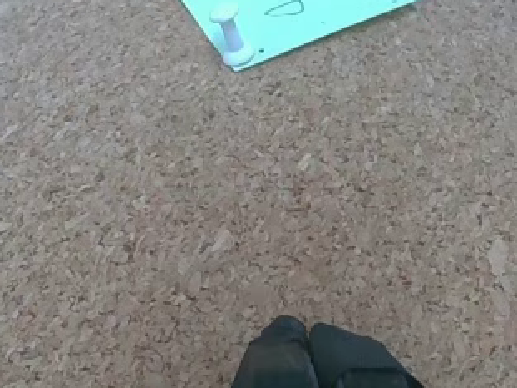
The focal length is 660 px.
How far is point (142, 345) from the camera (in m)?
0.108
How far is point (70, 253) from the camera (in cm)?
11.9
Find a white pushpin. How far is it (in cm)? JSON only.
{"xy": [238, 54], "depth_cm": 14.9}
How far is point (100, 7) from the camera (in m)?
0.163
